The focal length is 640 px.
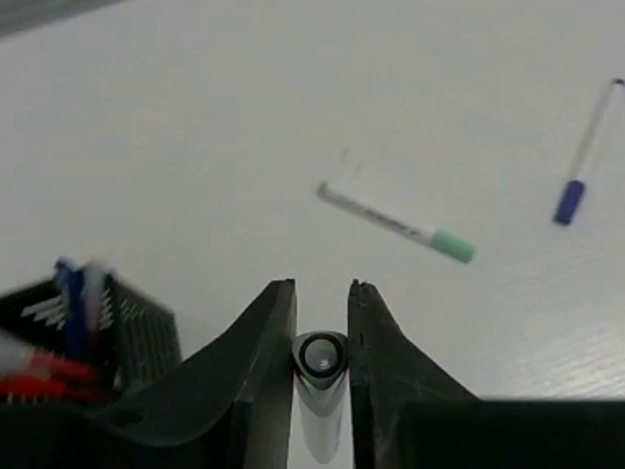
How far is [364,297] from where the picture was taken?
0.13 m

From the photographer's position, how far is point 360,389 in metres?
0.09

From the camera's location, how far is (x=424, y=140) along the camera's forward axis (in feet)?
1.58

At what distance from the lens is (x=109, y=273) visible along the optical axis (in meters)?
0.37

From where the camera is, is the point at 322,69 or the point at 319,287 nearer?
the point at 319,287

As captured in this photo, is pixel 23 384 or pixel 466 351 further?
pixel 466 351

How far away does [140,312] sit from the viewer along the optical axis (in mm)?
402

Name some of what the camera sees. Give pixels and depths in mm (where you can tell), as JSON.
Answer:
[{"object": "grey-ended pen", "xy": [320, 356], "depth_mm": 126}, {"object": "black mesh holder", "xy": [145, 330]}]

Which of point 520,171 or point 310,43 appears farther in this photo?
point 310,43

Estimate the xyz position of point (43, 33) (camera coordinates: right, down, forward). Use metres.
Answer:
(-0.242, -0.182, 0.586)

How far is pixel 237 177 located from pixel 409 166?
0.434 ft

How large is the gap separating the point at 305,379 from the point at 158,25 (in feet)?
1.66

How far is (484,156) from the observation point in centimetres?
46.8

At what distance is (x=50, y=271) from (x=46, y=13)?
0.893 feet

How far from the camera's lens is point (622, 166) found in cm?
44.6

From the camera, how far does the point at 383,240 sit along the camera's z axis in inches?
18.12

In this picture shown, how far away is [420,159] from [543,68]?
123mm

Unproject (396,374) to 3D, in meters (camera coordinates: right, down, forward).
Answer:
(0.012, 0.019, 0.088)
